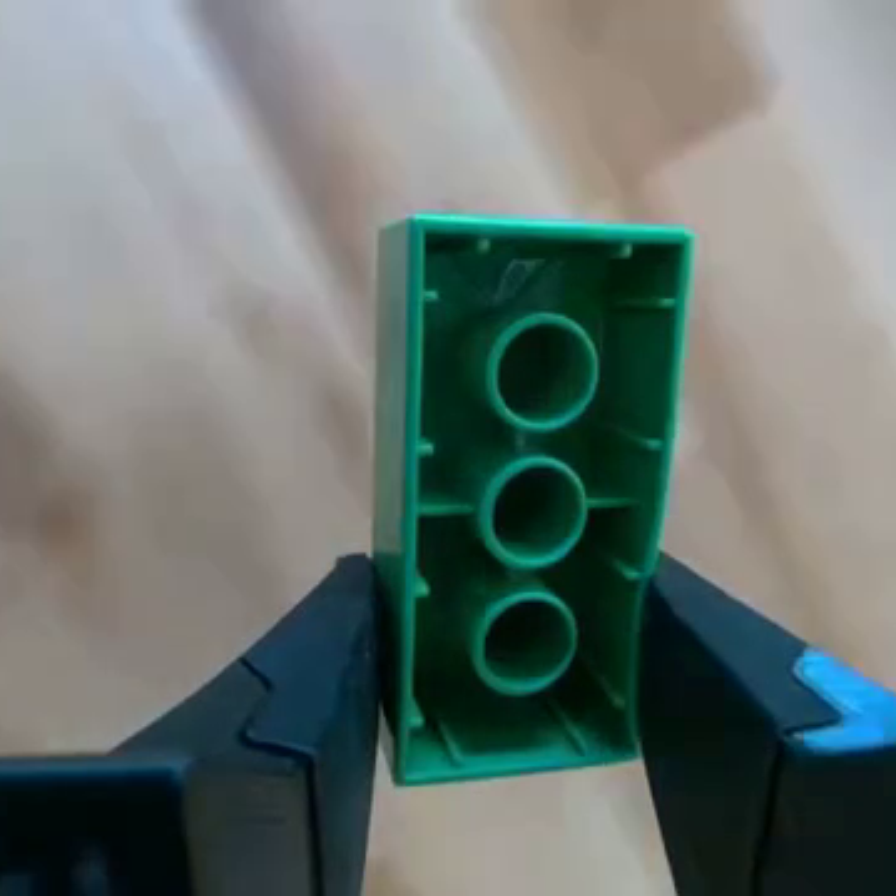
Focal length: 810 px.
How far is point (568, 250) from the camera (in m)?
0.094
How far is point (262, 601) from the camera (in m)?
0.147
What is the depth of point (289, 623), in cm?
8.4
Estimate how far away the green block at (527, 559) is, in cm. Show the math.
Real span ≈ 6.6 cm
Endpoints: (523, 770), (535, 223)
Apparent span = √((535 - 523)² + (770 - 223)²) = 547 px
Distance from the camera = focal length · real span / apparent span = 810 · 6.6 / 547 = 9.8 cm
